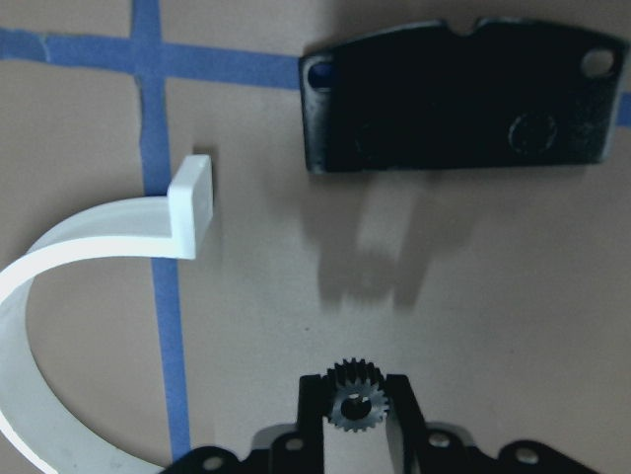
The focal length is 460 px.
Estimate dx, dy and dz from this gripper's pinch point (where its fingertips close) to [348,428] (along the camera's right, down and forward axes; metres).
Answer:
(-0.003, 0.003, -0.013)

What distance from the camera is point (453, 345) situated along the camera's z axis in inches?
7.32

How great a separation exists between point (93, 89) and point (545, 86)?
0.136 meters

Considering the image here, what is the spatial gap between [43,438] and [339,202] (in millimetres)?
170

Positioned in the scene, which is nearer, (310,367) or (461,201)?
(461,201)

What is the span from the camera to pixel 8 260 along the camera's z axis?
17.8 centimetres

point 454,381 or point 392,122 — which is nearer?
point 392,122

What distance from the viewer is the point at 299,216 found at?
162 mm

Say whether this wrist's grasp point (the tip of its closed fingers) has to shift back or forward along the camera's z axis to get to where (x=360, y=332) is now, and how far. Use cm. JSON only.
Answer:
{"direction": "forward", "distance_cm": 2.5}

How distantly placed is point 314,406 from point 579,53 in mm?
123

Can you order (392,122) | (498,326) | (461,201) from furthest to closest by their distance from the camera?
(498,326), (461,201), (392,122)

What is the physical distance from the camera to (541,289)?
0.171 m

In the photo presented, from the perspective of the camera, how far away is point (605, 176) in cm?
14.8

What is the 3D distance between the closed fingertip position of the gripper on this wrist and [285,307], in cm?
4.5

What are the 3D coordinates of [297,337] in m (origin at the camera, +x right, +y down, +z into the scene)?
(-0.009, 0.041, 0.189)

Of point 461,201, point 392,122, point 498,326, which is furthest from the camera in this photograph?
point 498,326

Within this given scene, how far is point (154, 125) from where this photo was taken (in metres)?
0.149

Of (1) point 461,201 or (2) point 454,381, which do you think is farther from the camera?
(2) point 454,381

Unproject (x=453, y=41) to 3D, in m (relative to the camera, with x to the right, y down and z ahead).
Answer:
(0.036, -0.053, 0.123)

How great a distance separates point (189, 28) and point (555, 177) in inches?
4.87

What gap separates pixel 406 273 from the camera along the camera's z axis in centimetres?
17.0

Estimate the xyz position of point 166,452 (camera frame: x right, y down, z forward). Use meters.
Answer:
(-0.077, 0.108, 0.230)

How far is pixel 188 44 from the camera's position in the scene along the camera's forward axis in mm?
137

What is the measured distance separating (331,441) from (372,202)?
4.95 inches

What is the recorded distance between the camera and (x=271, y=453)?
11.0 centimetres

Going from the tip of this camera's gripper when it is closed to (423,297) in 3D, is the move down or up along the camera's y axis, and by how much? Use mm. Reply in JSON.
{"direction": "up", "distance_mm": 35}

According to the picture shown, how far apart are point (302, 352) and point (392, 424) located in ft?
0.200
